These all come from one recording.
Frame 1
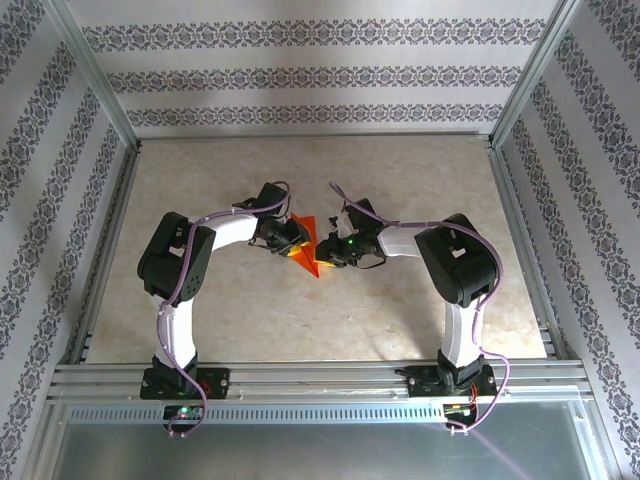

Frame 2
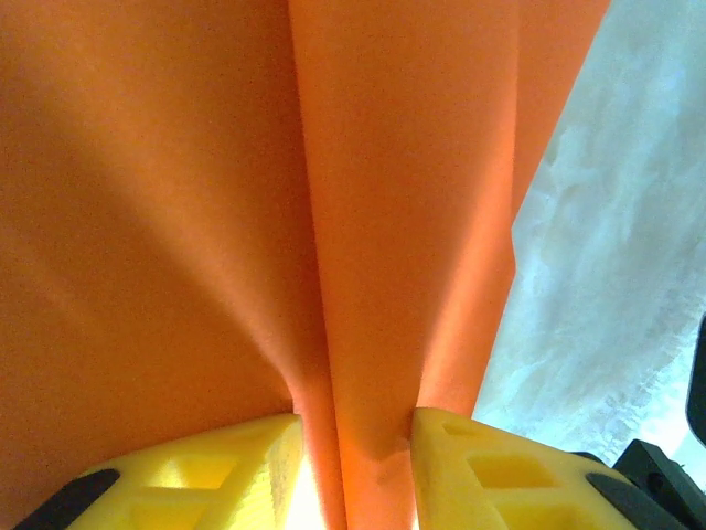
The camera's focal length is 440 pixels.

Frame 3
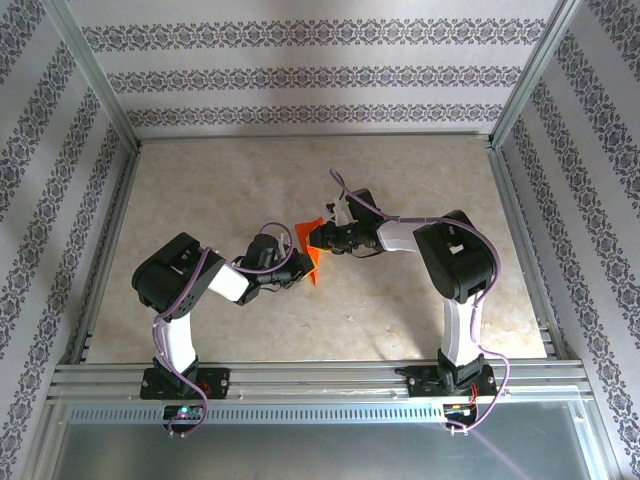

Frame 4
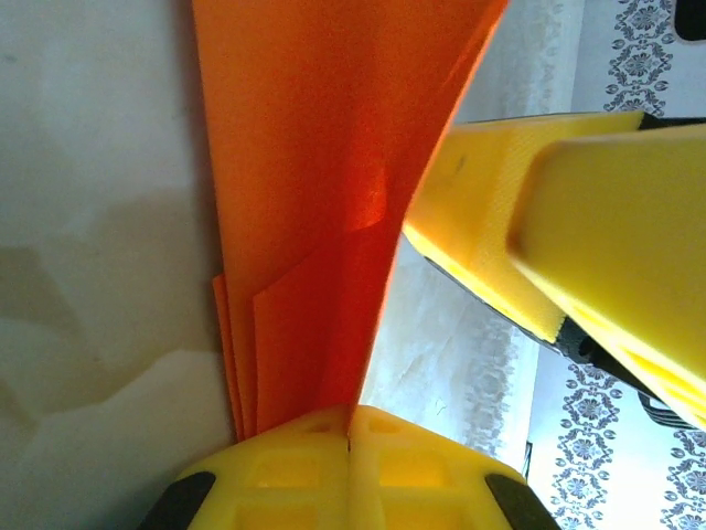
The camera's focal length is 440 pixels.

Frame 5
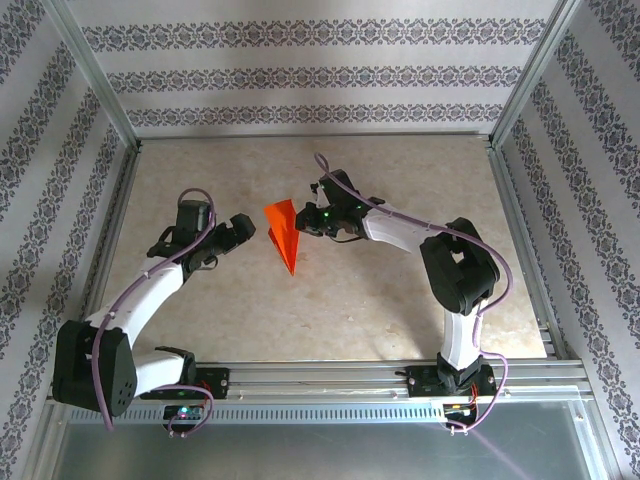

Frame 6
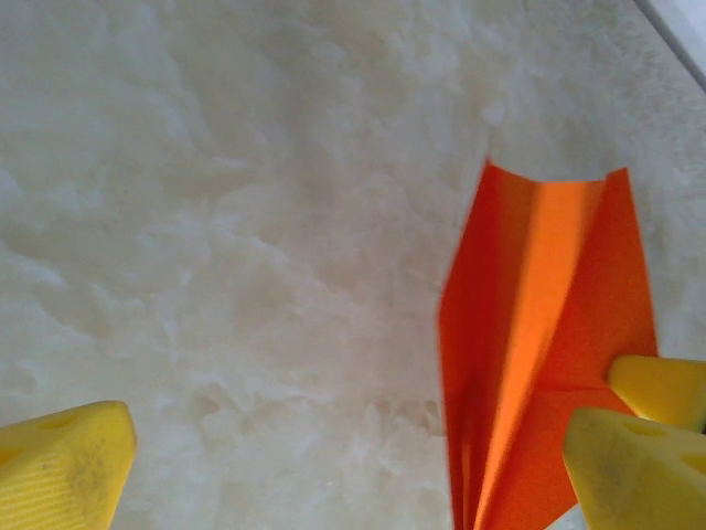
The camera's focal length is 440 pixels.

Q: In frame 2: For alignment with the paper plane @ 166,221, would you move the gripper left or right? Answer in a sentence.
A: To bring the tool in line with the paper plane @ 166,221, nudge it left.
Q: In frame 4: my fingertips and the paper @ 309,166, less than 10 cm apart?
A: yes
